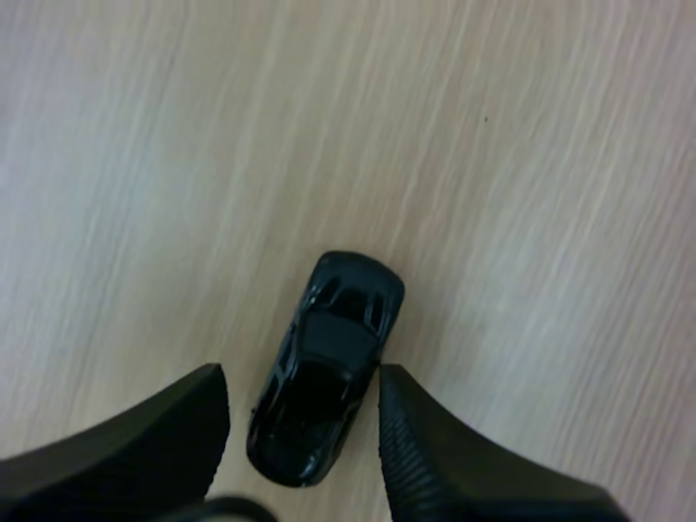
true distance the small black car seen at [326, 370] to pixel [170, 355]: 5.3 cm.
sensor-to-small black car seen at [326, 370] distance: 12.0 cm.
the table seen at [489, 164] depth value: 13.0 cm.
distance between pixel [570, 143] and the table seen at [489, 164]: 2.6 cm.
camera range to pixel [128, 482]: 7.9 cm.
